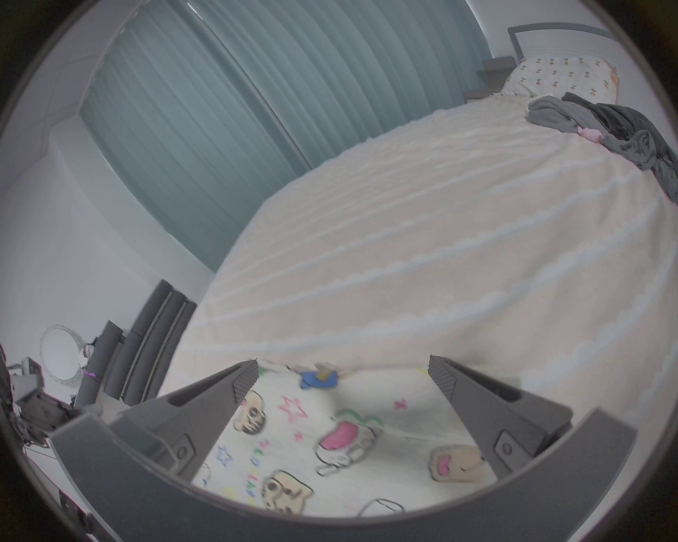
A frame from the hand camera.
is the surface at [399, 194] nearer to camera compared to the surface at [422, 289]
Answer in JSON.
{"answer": false}
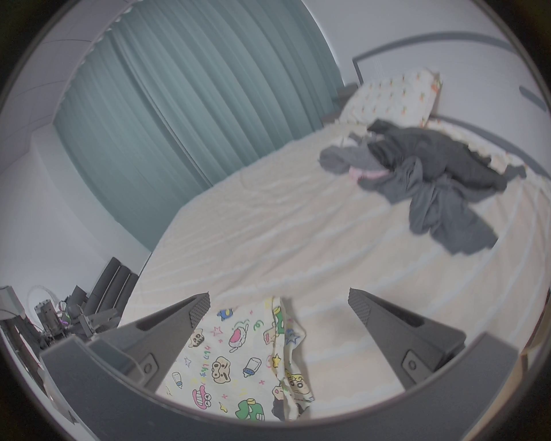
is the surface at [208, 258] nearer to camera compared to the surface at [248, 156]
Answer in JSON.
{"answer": true}
